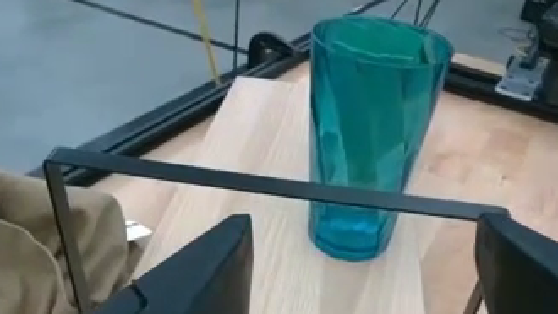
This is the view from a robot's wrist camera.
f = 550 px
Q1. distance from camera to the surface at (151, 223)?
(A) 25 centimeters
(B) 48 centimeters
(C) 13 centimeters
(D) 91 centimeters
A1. B

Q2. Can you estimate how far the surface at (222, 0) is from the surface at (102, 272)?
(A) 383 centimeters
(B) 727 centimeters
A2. A

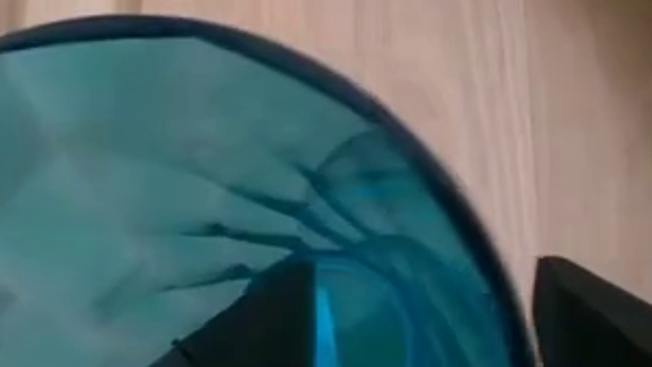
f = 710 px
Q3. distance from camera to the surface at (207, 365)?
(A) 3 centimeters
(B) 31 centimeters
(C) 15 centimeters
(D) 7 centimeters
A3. D

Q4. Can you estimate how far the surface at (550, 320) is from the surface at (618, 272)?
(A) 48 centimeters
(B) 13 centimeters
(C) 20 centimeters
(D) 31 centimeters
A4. B

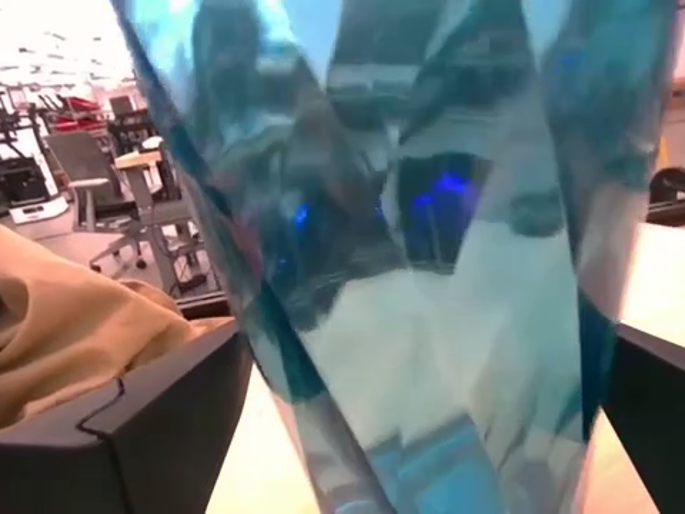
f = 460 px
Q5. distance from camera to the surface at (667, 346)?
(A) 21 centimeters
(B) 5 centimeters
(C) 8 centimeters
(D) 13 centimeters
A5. C

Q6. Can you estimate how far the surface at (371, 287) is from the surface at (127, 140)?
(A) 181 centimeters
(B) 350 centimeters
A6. B

